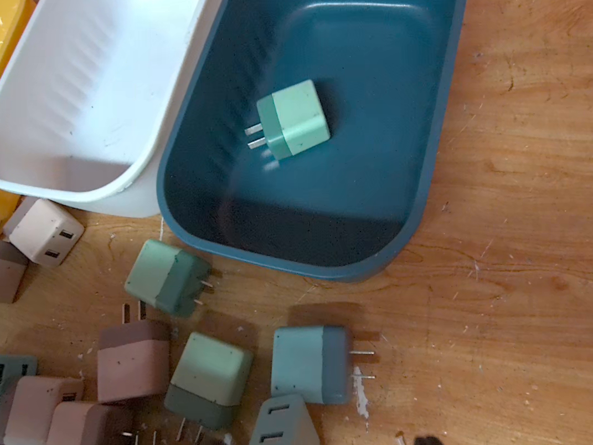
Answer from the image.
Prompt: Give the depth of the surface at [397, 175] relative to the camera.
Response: I'd say 26.6 cm.

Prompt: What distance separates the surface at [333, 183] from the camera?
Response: Somewhere near 27.8 cm.

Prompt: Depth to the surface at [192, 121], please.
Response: Its depth is about 26.4 cm.

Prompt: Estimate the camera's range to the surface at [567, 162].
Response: About 24.0 cm from the camera.

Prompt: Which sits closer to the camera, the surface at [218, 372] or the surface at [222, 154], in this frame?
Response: The surface at [218, 372] is nearer.

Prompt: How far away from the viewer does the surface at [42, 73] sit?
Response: It's 34.4 cm away.

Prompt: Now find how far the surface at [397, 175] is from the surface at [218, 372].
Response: ~17.3 cm

